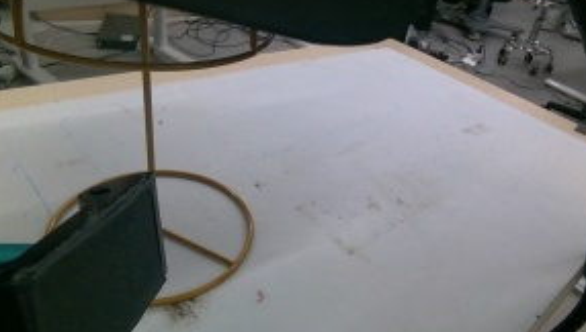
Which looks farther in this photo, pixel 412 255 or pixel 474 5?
pixel 474 5

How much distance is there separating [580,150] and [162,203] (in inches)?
22.84

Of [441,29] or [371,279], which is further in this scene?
[441,29]

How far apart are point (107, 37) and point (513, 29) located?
2.873 m

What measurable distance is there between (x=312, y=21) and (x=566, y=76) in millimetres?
3303

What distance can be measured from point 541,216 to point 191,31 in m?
2.418

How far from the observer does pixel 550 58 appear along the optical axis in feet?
9.838

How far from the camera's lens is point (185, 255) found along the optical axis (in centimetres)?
36.1

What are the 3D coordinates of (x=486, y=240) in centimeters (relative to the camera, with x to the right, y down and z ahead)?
(19.0, 7.3, 42.0)

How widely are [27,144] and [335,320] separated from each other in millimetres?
349

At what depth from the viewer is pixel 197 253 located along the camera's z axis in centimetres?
36.4

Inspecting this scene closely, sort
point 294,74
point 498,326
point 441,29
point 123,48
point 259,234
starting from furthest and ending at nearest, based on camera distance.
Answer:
point 441,29 → point 123,48 → point 294,74 → point 259,234 → point 498,326

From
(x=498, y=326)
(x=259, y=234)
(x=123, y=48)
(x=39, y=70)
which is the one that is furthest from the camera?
(x=123, y=48)

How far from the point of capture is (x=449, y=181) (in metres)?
0.500

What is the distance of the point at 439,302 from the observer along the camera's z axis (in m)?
0.349

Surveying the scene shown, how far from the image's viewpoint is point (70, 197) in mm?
398

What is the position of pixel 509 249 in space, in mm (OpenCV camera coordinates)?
(210, 81, 415)

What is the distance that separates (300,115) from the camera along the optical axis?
23.06 inches

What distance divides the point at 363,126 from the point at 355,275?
0.884 ft

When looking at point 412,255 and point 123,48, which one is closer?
point 412,255

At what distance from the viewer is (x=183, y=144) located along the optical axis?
0.495 meters

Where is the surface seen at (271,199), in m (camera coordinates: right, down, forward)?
(-0.020, 0.033, 0.432)

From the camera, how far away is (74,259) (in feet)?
0.206
